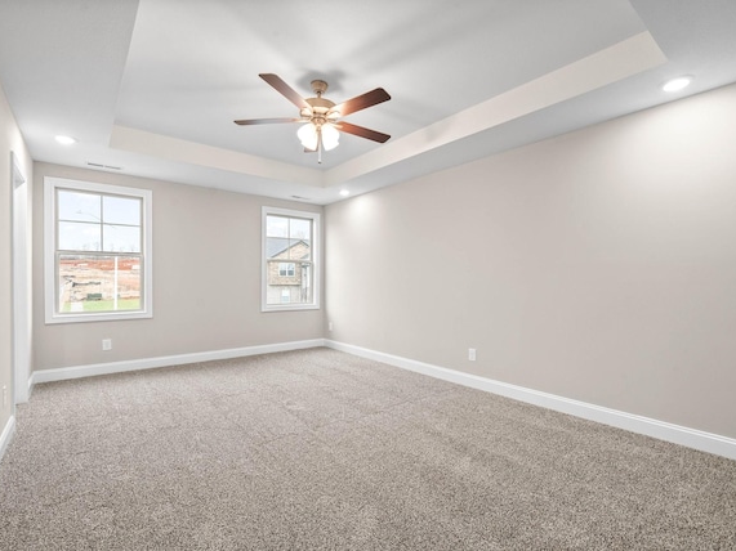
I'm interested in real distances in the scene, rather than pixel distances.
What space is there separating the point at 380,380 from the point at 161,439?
2.22 meters

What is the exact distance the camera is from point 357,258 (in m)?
5.71

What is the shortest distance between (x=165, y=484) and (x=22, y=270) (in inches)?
113

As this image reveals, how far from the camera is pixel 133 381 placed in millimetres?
4287

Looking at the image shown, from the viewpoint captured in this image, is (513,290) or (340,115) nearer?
(340,115)

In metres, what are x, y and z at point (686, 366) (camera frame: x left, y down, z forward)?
(-2.24, 0.64, 2.62)

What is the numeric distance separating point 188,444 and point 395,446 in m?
1.44

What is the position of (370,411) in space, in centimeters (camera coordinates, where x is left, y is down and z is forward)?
(-3, 119, 333)

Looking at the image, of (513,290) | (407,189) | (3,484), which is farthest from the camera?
(407,189)

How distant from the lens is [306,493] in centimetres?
206

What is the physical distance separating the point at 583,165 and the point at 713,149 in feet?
2.77

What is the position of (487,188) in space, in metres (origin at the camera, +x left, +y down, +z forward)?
(-1.25, -0.90, 3.92)

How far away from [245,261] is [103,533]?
4164mm

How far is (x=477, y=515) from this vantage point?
185cm

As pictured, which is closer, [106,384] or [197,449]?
[197,449]

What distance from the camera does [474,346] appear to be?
13.3ft

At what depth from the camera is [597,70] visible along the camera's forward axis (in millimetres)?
2498

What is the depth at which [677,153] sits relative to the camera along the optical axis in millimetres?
2649

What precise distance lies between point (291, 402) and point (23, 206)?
124 inches

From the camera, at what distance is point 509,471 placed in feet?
7.43

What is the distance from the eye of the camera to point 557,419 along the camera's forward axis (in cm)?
311

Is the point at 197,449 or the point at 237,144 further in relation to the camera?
the point at 237,144

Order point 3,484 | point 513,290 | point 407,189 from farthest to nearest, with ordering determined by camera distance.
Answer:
1. point 407,189
2. point 513,290
3. point 3,484
